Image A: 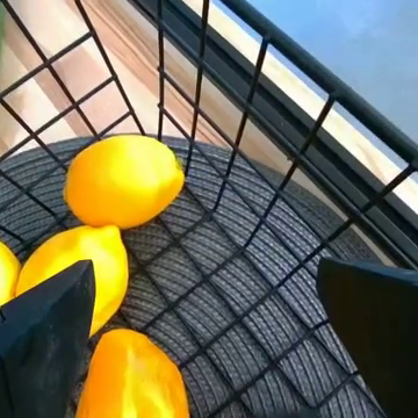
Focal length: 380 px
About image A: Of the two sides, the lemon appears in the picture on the left.
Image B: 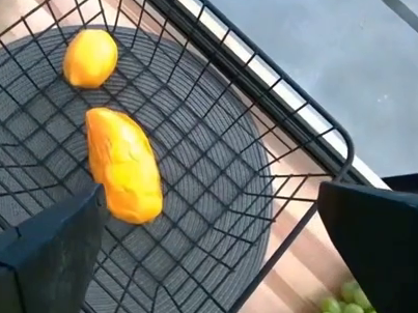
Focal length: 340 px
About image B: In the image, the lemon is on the left.
